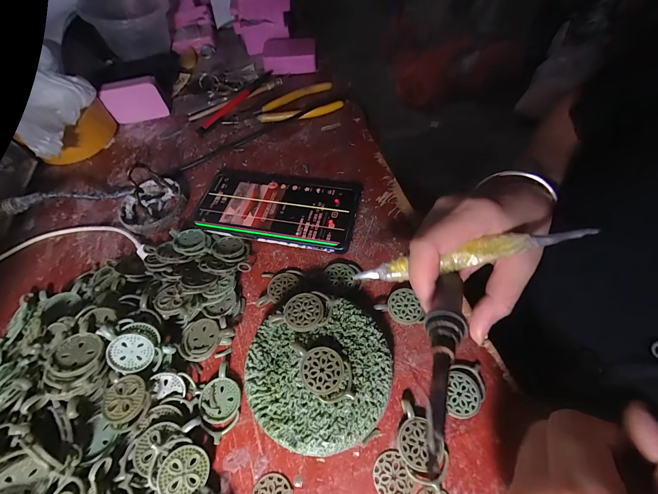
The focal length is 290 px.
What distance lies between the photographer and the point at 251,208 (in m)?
0.295

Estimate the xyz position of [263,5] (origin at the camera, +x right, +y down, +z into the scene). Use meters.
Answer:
(-0.092, -0.339, 0.410)

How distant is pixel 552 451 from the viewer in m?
0.129

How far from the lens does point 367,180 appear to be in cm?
31.9

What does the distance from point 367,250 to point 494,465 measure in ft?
0.579

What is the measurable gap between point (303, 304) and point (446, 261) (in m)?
0.107

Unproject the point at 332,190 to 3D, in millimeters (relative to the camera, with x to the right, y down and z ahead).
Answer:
(4, -58, 299)

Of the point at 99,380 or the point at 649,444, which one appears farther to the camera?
the point at 99,380

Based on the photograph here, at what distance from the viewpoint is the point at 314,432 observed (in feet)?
0.598

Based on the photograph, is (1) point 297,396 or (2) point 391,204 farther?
(2) point 391,204

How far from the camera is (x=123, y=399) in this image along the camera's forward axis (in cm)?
19.9

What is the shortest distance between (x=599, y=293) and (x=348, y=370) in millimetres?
184

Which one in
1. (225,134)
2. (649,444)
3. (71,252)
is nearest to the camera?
(649,444)

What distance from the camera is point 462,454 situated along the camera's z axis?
189 millimetres

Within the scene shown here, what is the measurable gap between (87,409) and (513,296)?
302mm

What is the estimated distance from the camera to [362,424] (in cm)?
18.6

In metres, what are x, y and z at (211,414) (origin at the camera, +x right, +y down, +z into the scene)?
(-0.084, 0.120, 0.208)

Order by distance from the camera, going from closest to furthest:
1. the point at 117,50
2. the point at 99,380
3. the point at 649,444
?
the point at 649,444 < the point at 99,380 < the point at 117,50

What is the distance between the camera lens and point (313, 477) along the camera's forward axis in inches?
7.44

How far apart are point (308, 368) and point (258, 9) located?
0.479 m

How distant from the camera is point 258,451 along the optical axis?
19.8 centimetres

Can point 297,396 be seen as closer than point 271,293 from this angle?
Yes
